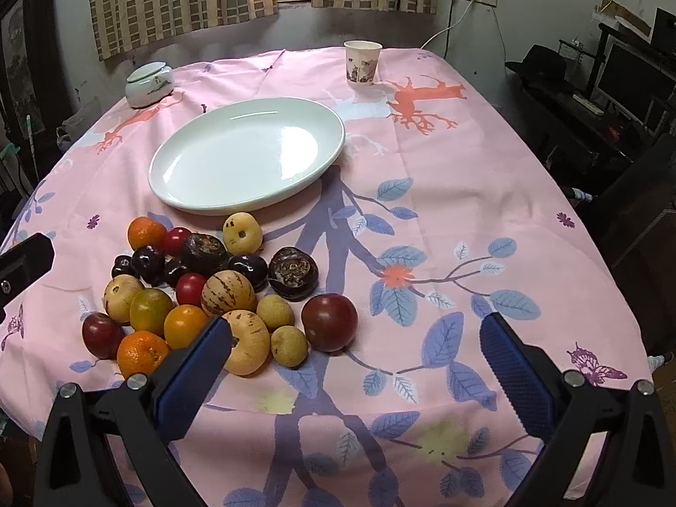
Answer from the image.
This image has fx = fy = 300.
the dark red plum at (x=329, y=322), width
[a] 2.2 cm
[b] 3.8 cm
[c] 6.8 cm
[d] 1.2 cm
b
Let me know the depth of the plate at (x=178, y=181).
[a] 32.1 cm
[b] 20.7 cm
a
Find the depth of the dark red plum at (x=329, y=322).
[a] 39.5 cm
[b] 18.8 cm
b
